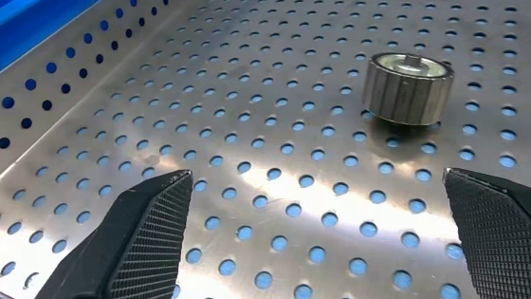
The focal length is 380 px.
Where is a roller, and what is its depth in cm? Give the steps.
Position in the image: (410, 86)
Endpoints: (366, 77), (447, 101)
Apparent span = sqrt((447 - 366)^2 + (101 - 77)^2) = 84 px
True span ≈ 3.8 cm
Distance = focal length * true span / apparent span = 380 * 3.8 / 84 = 17.2 cm
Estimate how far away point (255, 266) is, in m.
0.154
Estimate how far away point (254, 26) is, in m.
0.289
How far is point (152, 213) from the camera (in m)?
0.074
